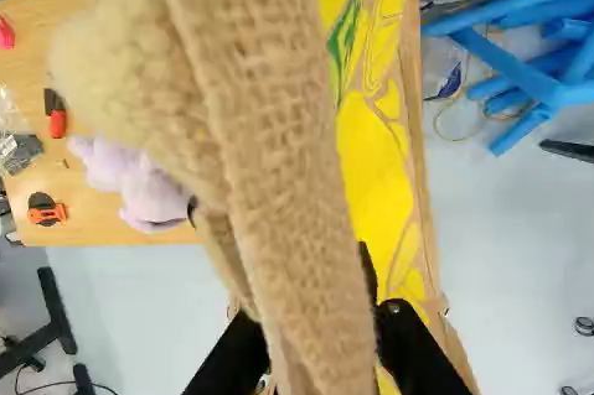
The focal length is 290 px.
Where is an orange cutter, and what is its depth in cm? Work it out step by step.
Pixel: (46, 211)
Edges: (46, 227), (49, 195)
Size in pixels = √((49 - 46)² + (227 - 195)²) = 32 px
Real size ≈ 8.6 cm
Distance = focal length × real size / size in pixels = 290 × 8.6 / 32 = 77.9 cm
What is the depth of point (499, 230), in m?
1.290
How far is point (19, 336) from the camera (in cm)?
190.6
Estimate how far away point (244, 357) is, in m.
0.104
